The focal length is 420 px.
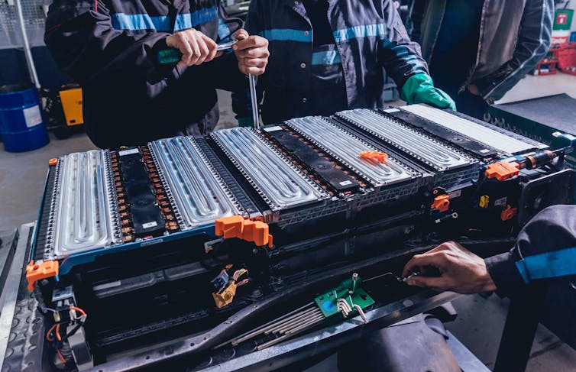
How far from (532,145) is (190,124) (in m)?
1.56

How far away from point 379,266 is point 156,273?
758mm

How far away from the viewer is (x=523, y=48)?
2992mm

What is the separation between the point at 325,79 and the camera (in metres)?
2.44

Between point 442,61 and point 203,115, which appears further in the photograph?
point 442,61

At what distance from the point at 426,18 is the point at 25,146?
4.89 metres

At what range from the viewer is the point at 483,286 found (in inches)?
55.6

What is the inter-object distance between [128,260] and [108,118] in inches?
43.5

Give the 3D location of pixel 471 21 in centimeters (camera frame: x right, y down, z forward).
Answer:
(134, -120, 307)

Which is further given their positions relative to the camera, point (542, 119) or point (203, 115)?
point (542, 119)

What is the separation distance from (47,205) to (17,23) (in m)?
5.54

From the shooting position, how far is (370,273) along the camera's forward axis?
152 centimetres

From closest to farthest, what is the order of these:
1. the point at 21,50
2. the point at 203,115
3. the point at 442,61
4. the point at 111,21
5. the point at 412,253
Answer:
the point at 412,253 → the point at 111,21 → the point at 203,115 → the point at 442,61 → the point at 21,50

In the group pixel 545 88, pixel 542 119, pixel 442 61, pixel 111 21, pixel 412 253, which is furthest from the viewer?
pixel 545 88

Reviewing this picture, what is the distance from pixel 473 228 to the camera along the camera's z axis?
166 cm

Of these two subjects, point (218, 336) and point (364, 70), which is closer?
point (218, 336)

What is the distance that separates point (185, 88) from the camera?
2.09m

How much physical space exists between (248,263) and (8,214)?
3.70m

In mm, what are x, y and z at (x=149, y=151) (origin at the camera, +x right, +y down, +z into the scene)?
(-553, -137, 1682)

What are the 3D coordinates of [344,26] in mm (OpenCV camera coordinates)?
(323, -905, 2391)

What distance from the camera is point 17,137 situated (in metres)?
5.21

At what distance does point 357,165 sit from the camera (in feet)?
4.90

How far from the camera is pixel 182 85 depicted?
207 cm
